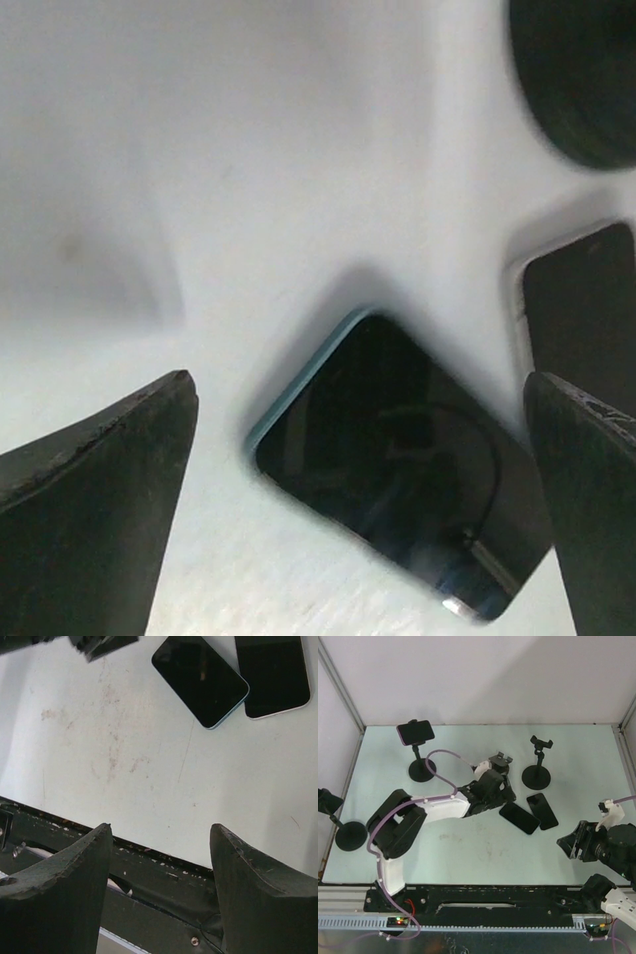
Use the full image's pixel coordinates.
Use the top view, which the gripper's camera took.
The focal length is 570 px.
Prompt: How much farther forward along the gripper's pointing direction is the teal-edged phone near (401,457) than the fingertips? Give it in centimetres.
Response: Approx. 1.0 cm.

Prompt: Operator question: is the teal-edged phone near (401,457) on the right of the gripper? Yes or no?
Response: yes

